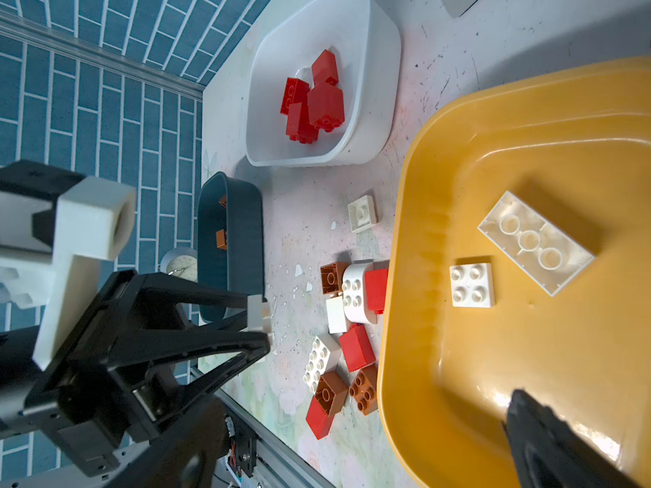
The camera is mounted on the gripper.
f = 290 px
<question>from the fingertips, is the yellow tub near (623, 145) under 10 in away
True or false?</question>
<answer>true</answer>
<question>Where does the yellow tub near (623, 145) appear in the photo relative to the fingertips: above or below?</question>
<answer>above</answer>
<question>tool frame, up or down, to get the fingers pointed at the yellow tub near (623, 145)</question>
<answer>up</answer>
